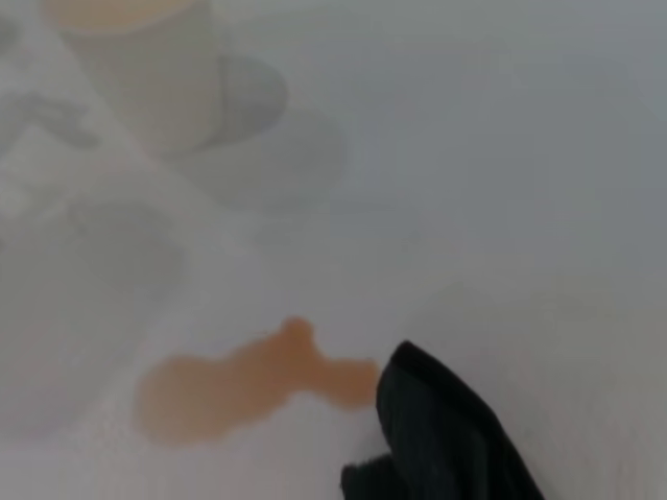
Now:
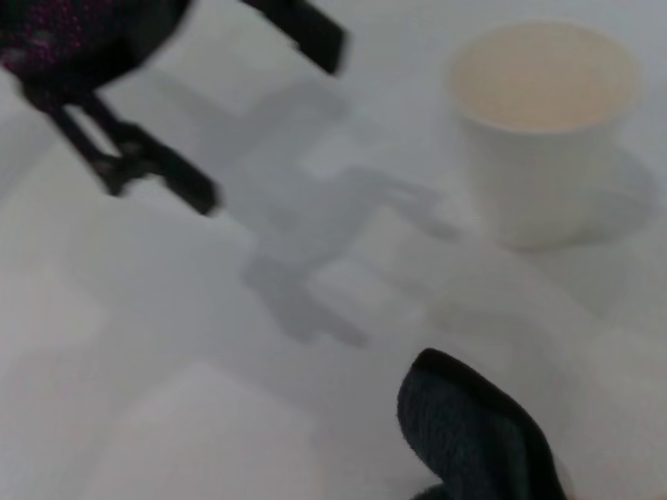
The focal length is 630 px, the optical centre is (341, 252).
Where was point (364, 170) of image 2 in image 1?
[34, 108]
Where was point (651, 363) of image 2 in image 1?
[279, 246]
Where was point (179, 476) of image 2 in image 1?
out of view
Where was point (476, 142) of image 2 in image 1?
[81, 56]
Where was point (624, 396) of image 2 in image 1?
[254, 276]
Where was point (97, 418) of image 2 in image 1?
out of view
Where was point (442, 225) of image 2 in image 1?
[107, 151]
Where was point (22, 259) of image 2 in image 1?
out of view
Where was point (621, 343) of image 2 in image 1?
[256, 233]
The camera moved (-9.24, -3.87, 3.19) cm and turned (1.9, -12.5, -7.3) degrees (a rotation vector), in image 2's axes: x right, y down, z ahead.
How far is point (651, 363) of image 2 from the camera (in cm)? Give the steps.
In image 1: (279, 246)
Lens distortion: small
Corrected for the turn = (279, 246) rotated by (-1.9, 12.5, 7.3) degrees = (417, 268)
Shift in x = 417 − 651 = -234 px
Pixels from centre = 417 − 341 = 76 px
Depth = (focal length × move right − pixels from centre × move ahead) / shift = (630 × (-9.24) − 76 × 3.19) / (-234) = (-5821.2 − 242.44) / (-234) = -6063.64 / (-234) = 25.9 cm
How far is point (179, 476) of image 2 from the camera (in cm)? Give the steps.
In image 1: out of view, so can't triangulate
Depth ≈ 26.7 cm
